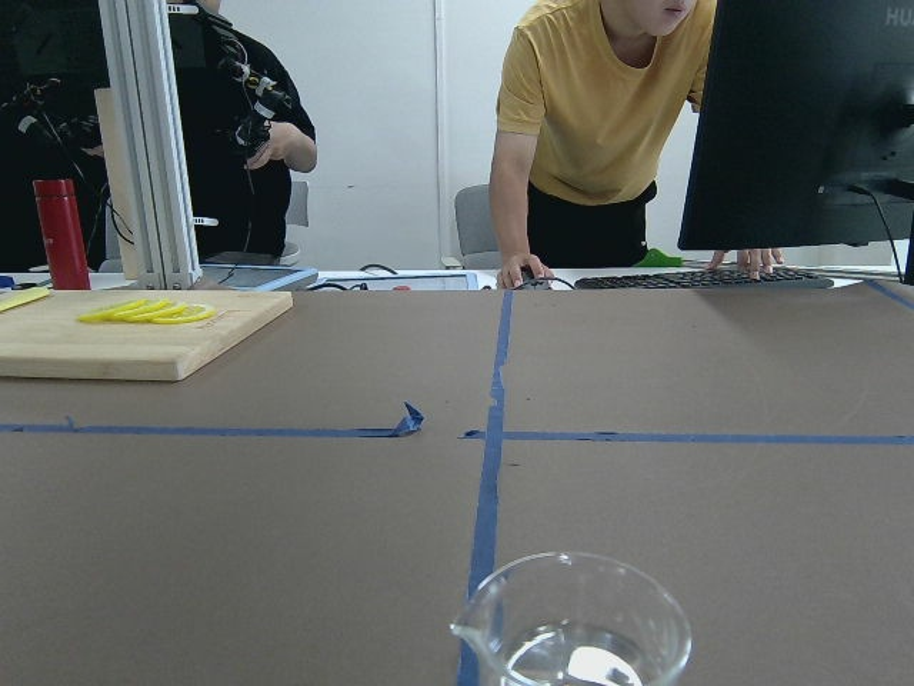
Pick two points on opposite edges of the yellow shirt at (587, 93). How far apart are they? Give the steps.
Real span ≈ 40.3 cm
Endpoints: (503, 81), (680, 107)
Span in the image = √((680 - 503)² + (107 - 81)²) = 179 px
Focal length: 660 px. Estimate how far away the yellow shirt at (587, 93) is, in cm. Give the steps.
Depth = focal length · real span / span in the image = 660 · 40.3 / 179 = 148.6 cm
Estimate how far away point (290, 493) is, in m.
0.332
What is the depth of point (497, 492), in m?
0.329
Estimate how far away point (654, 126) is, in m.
1.494
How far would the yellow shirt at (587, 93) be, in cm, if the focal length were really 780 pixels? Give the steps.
Depth = focal length · real span / span in the image = 780 · 40.3 / 179 = 175.6 cm
